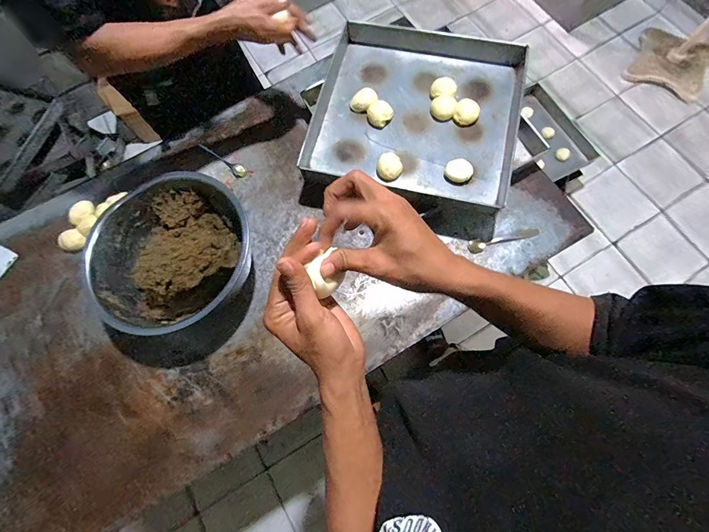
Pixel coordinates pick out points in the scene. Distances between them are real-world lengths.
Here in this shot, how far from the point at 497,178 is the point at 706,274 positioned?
138.6 cm

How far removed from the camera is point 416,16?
210.5 centimetres

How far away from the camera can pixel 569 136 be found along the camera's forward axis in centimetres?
145.7

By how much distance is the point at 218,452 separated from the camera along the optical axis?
69.6cm

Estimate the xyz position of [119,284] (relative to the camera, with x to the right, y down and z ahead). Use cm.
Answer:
(-51.7, 4.2, 73.8)

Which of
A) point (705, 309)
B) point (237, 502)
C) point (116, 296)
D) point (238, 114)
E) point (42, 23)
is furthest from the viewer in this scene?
point (237, 502)

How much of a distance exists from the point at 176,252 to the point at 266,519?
1.140 metres

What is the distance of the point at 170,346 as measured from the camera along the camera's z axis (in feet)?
2.468

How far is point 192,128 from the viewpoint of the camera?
93.3 cm

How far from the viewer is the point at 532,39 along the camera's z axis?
195.4 cm

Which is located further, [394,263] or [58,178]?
[58,178]

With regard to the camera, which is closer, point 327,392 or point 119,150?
point 327,392

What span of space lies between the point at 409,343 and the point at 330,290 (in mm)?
457

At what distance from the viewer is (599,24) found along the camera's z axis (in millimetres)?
1849

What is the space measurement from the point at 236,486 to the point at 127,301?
0.927 m

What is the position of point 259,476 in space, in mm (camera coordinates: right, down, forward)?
(-367, 808, 1287)

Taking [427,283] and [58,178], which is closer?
[427,283]

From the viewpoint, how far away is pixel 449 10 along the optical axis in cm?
199.6

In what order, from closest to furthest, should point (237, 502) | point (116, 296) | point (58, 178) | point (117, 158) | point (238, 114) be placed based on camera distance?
1. point (116, 296)
2. point (238, 114)
3. point (237, 502)
4. point (58, 178)
5. point (117, 158)

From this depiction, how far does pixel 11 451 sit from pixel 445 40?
1377 millimetres

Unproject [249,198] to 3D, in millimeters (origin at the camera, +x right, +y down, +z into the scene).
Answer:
(-268, -171, 858)

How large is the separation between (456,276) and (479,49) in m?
0.806

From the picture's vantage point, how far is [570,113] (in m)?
1.685
